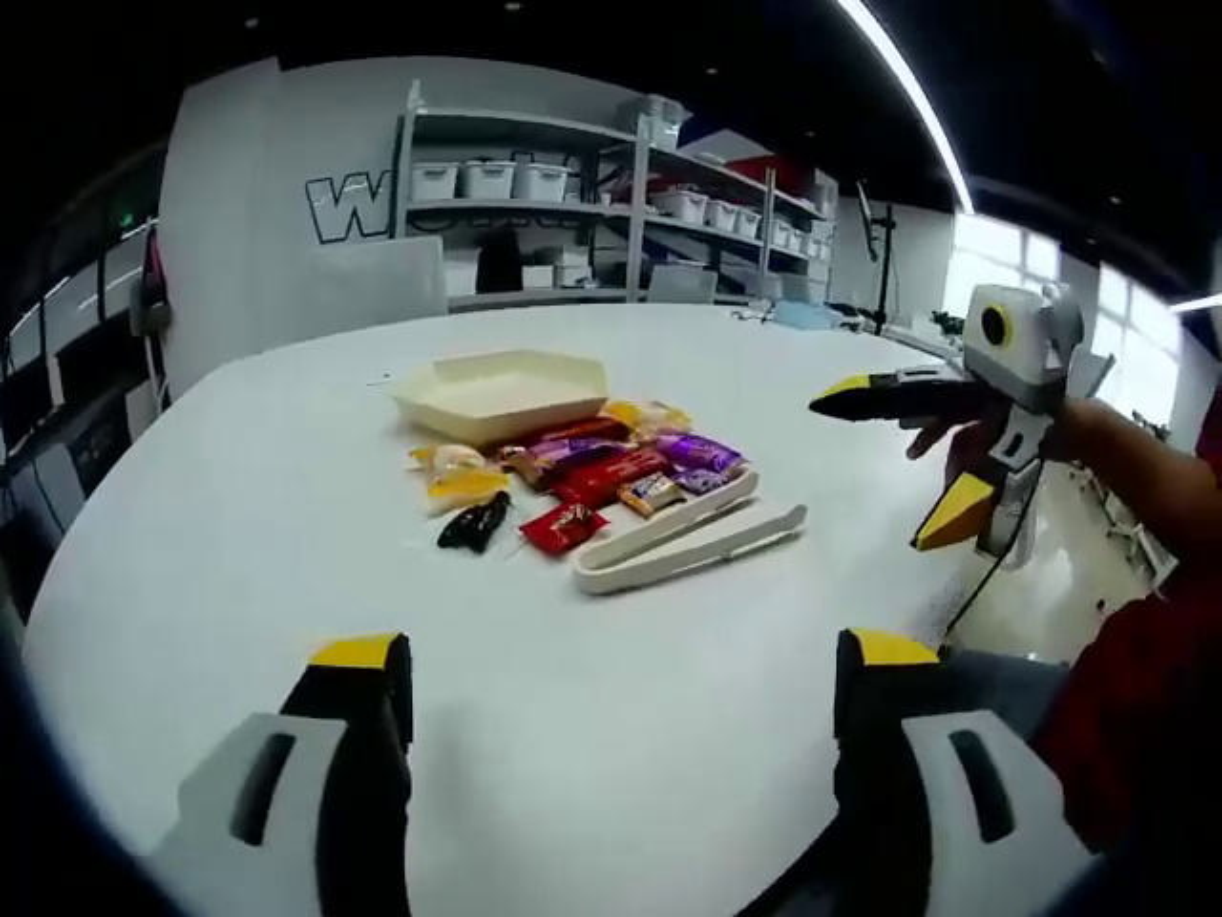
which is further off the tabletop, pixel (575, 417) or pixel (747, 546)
pixel (575, 417)
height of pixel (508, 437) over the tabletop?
1.5 centimetres
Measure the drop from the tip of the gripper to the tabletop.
3.9 centimetres
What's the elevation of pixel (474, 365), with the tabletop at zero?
2.5 centimetres
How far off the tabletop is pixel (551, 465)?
1.7 centimetres
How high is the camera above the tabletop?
14.3 centimetres
